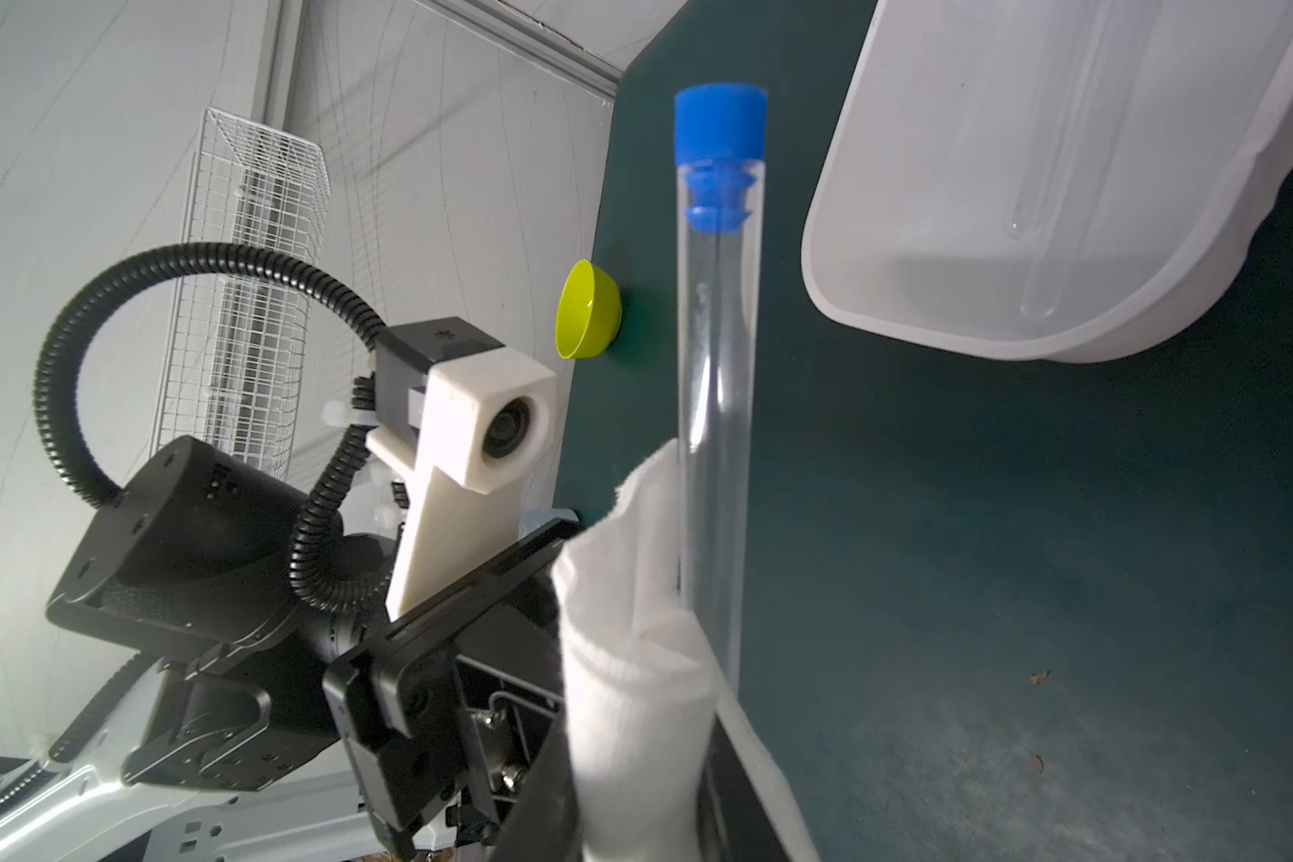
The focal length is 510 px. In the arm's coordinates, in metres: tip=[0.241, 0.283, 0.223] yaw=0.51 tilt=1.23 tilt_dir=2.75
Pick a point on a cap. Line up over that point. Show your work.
Cap: at (721, 126)
Spot straight below the gripper: (1113, 693)
Offset right in the picture ≈ 0.052 m, after correcting for the viewing angle (in raw pixels, the point is left of the landing spot)
Offset up in the picture ≈ 0.079 m
Picture right, in the arm's axes = (cos(yaw), sin(yaw)) = (cos(0.51), sin(0.51)) = (0.873, 0.488)
Picture up, in the arm's axes = (-sin(yaw), cos(yaw)) = (-0.488, 0.873)
Move = offset right × picture right + offset up × picture up = 0.052 × (0.873, 0.488) + 0.079 × (-0.488, 0.873) = (0.007, 0.094) m
Target = tip + move = (0.241, 0.283) + (0.007, 0.094) = (0.248, 0.377) m
Length of the move = √(0.007² + 0.094²) = 0.094 m
Lined up to begin with (within 0.02 m)? 0.094 ≥ 0.02, so no
